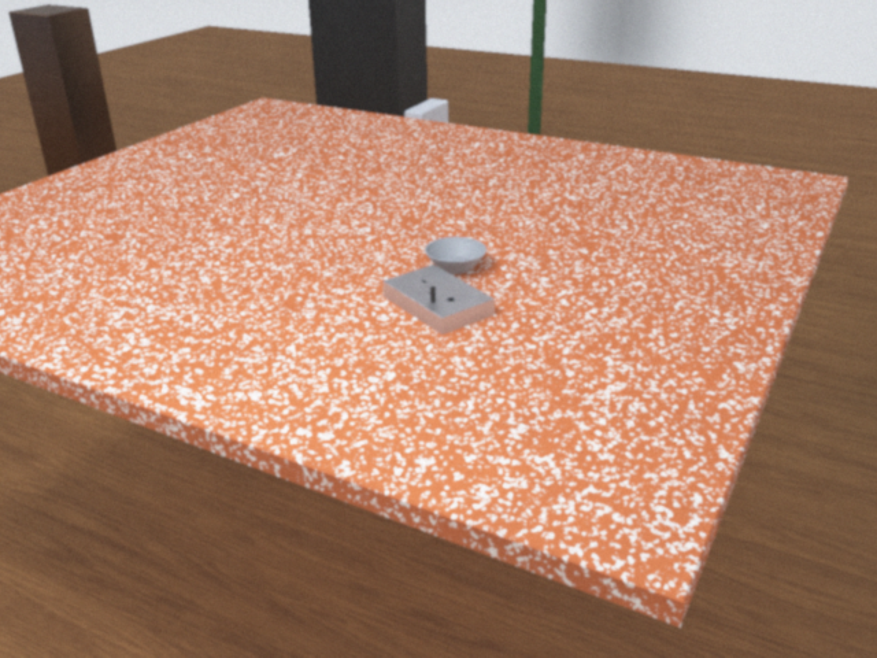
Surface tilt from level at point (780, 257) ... 0 deg
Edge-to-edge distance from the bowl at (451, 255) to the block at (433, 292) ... 0.6 cm
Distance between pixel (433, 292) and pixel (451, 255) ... 17.2 cm
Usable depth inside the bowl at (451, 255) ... 2.1 cm
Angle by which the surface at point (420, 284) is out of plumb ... 90 deg
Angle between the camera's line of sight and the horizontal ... 29 deg
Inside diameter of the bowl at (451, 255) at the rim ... 7.9 cm
